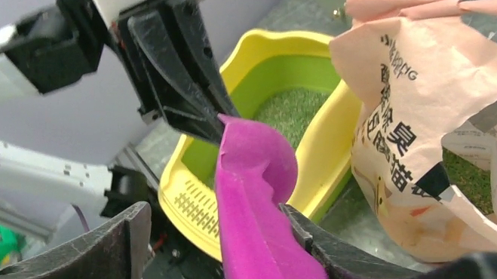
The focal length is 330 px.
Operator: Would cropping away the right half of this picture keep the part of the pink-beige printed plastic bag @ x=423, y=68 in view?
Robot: No
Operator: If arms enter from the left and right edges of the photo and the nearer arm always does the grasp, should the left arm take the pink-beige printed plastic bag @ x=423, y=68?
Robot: No
